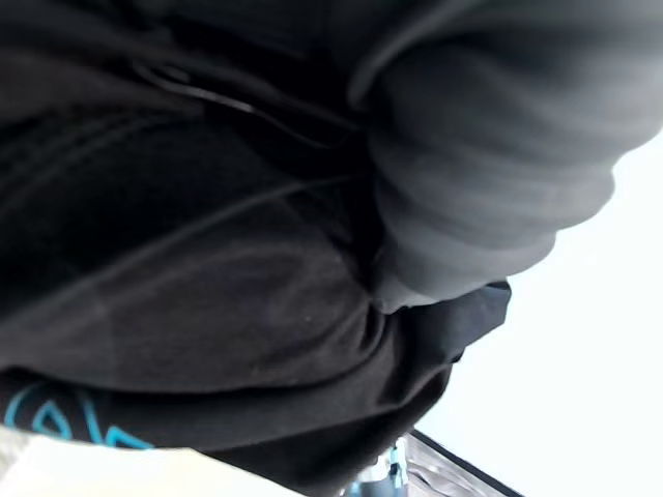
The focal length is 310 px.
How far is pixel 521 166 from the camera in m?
0.09

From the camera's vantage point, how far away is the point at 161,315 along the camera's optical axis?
10.4cm

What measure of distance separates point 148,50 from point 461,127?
98 millimetres

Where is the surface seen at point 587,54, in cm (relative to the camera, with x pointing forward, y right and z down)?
(6.9, 5.5, -4.5)

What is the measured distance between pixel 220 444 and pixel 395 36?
138 mm

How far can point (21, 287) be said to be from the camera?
8.7 cm

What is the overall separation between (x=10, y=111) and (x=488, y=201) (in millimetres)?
143

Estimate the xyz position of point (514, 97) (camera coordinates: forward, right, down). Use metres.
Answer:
(0.079, 0.044, -0.040)

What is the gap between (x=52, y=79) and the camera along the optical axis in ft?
0.28

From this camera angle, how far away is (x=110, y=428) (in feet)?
0.34

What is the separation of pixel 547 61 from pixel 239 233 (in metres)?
0.10

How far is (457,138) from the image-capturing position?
9.1cm

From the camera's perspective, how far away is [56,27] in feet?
0.27

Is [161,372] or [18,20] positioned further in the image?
[161,372]

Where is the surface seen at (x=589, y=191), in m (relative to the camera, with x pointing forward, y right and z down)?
(0.101, 0.081, -0.022)

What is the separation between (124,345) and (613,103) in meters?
0.15

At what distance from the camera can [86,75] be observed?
9.1 centimetres

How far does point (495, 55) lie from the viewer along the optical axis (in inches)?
2.94

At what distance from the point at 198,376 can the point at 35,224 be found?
6.7 centimetres
